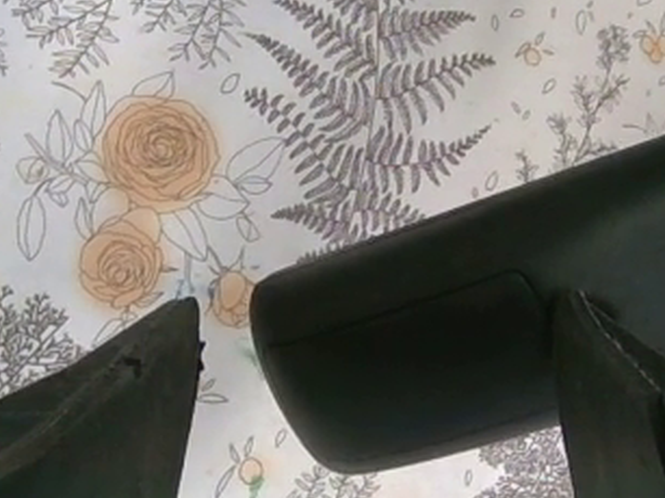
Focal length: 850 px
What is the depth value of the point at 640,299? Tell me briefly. Roughly 143 millimeters.
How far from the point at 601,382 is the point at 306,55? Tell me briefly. They're about 224 millimeters apart.
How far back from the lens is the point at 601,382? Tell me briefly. The camera is 117 millimeters from the point at 601,382.
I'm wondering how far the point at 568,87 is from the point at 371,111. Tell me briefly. The distance is about 92 millimeters.
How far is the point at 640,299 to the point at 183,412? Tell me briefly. It's about 78 millimeters.
